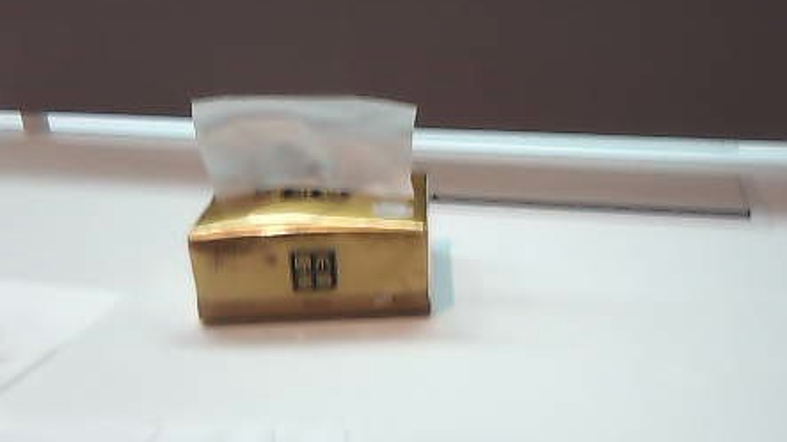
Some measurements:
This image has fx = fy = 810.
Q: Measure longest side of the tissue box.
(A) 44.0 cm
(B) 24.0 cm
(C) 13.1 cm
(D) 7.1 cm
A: C
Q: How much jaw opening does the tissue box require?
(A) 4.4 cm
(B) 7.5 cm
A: B
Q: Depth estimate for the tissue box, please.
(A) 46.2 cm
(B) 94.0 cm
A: A
